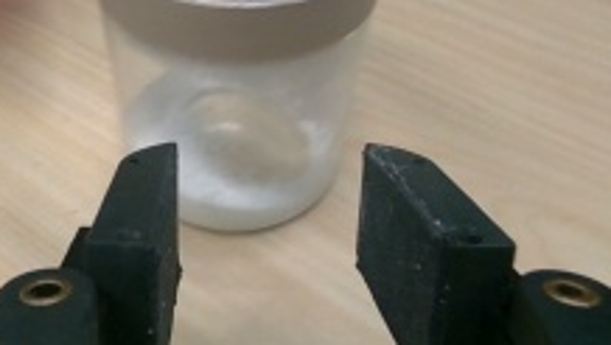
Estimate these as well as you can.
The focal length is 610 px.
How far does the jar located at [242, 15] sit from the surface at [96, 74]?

~0.124 m

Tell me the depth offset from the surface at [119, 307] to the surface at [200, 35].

~0.080 m

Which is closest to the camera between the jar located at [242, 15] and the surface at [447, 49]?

the jar located at [242, 15]

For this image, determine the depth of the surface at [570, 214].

~0.228 m

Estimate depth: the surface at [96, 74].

~0.248 m

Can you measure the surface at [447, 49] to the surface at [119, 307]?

~0.238 m

